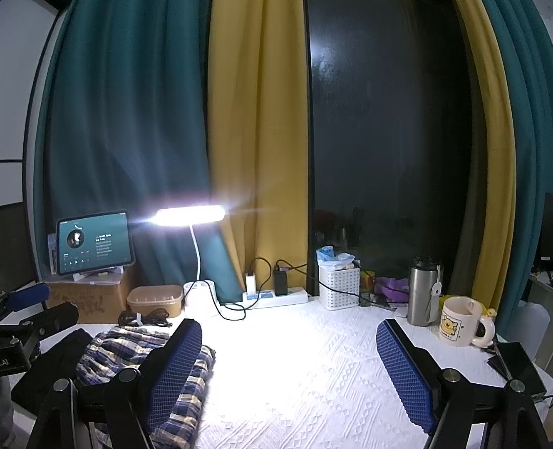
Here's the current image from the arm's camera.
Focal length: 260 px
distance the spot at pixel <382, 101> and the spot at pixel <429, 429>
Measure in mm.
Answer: About 887 mm.
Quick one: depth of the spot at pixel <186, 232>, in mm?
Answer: Looks like 679 mm.
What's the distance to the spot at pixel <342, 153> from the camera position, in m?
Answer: The camera is 0.748 m from the spot at pixel <342, 153>.
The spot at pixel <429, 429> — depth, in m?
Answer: Depth: 0.048 m.
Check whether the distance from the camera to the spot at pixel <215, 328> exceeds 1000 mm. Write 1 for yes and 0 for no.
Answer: 0
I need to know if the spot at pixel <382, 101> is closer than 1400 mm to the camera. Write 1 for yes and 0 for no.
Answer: 1
